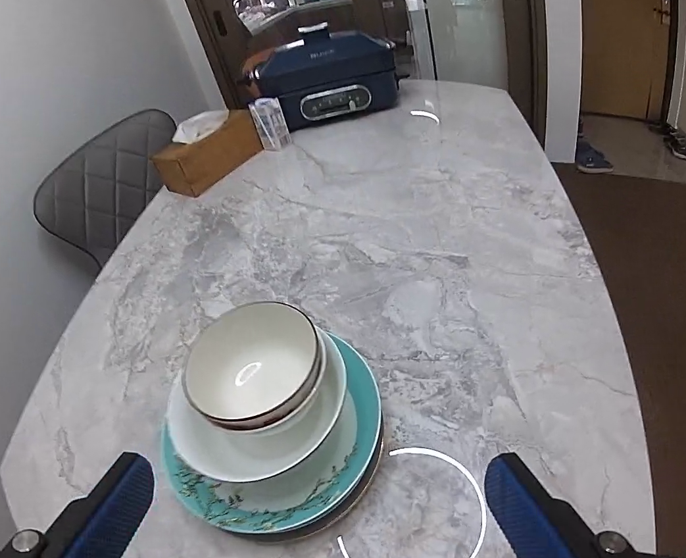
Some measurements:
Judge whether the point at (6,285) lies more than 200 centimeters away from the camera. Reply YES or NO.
NO
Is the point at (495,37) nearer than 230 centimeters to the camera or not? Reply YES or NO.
YES
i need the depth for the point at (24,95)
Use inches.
It's about 32.5 inches away.
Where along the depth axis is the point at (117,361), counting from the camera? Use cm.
I'd say 48.7 centimeters.
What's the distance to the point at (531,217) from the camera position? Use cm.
53.5 centimeters from the camera.
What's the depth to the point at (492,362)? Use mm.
Around 384 millimeters.
